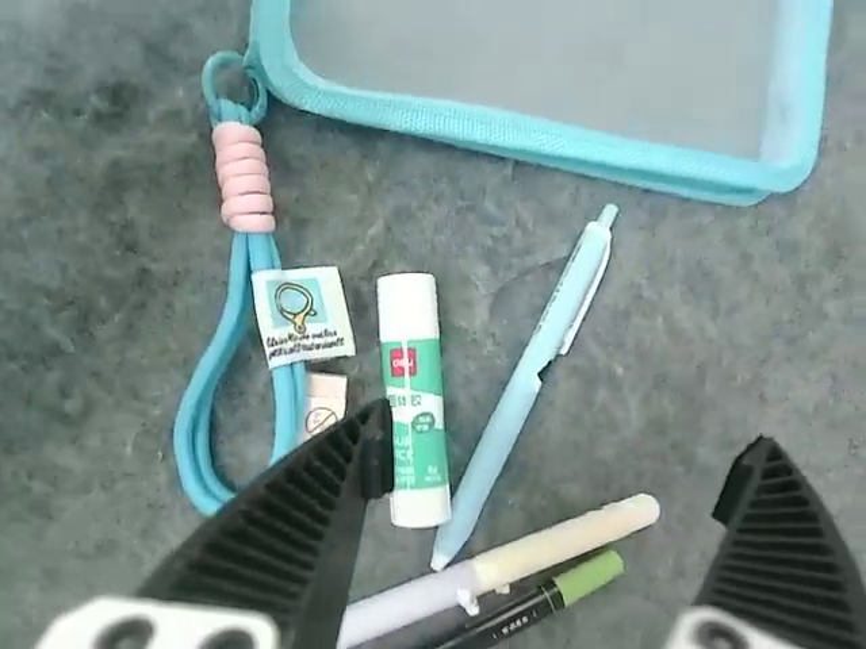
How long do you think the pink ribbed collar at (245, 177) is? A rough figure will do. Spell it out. three centimetres
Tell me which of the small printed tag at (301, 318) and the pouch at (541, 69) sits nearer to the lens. the small printed tag
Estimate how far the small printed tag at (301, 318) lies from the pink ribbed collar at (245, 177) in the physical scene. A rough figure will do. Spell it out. five centimetres
